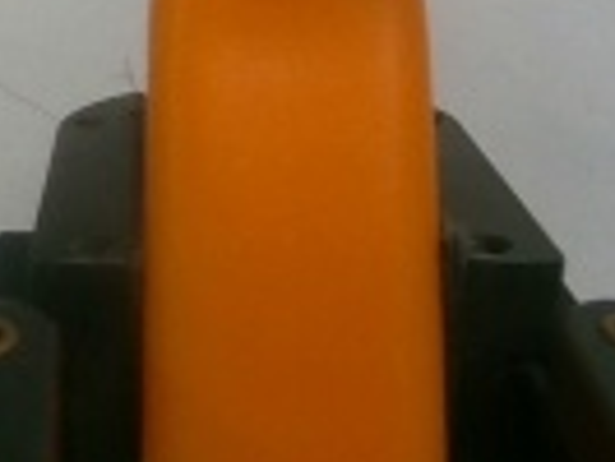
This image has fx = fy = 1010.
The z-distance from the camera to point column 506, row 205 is 3.5 in.
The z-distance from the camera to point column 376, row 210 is 3.1 in.
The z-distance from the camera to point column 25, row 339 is 2.8 in.
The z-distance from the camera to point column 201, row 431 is 2.9 in.
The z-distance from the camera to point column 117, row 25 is 9.3 in.
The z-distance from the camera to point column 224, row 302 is 3.0 in.
